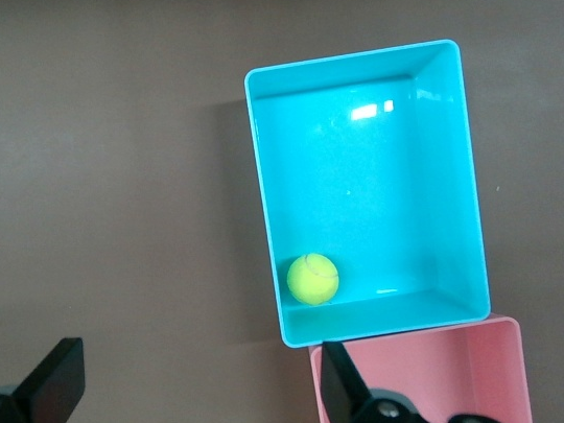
quick check: the ball left or right of the tool tip
right

Distance of the ball from the lens (m)? Digits only.
0.506

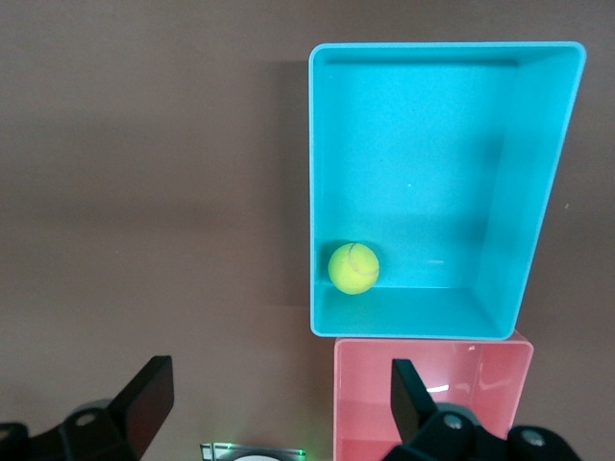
quick check: the blue bin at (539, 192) left or right of the tool tip
right

Distance of the blue bin from the lens (m)? Digits only.
0.382

